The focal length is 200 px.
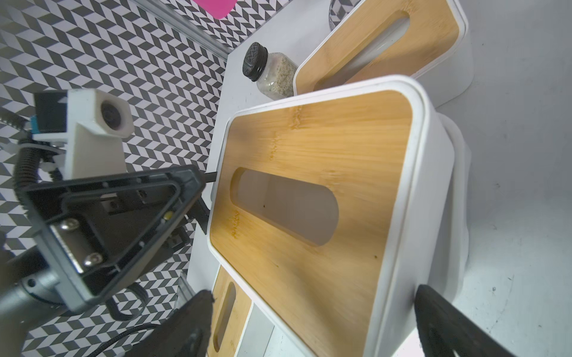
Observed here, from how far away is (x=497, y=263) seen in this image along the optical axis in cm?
16.0

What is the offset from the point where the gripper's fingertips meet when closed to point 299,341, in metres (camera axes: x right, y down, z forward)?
(-0.004, 0.026, 0.010)

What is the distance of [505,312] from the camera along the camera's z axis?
6.00 inches

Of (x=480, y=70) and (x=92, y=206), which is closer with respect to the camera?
(x=92, y=206)

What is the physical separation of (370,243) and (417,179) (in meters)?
0.030

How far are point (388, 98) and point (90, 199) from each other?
0.556 feet

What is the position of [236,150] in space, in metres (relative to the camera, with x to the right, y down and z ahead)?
(-0.054, -0.029, 0.179)

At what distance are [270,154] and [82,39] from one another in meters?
0.659

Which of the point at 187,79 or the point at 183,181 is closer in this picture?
the point at 183,181

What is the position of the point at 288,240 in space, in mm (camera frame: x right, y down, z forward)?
(-5, 31, 121)

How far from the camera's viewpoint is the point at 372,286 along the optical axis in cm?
8.2

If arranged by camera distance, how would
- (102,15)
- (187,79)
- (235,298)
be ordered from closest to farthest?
(235,298), (102,15), (187,79)

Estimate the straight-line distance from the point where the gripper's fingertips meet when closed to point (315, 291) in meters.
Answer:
0.009

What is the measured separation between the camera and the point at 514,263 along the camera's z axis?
15.3 cm

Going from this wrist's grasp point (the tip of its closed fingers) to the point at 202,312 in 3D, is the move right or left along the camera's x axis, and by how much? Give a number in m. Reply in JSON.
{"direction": "left", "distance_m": 0.046}

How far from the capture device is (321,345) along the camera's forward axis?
0.315ft

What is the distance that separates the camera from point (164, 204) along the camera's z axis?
13.3 centimetres

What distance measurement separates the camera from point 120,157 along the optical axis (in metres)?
0.171

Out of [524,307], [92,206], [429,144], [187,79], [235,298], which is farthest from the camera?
[187,79]

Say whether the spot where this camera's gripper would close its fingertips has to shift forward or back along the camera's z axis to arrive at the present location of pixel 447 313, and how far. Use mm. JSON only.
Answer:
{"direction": "back", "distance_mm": 22}

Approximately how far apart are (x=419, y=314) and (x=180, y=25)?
0.811 meters

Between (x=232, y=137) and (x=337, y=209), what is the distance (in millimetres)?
126

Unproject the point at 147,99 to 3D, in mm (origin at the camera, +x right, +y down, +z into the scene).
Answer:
(-426, -228, 570)

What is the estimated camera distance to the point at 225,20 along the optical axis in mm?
566

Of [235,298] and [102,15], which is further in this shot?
[102,15]

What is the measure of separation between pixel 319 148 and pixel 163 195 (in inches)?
4.07

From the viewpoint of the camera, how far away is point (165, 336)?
0.066m
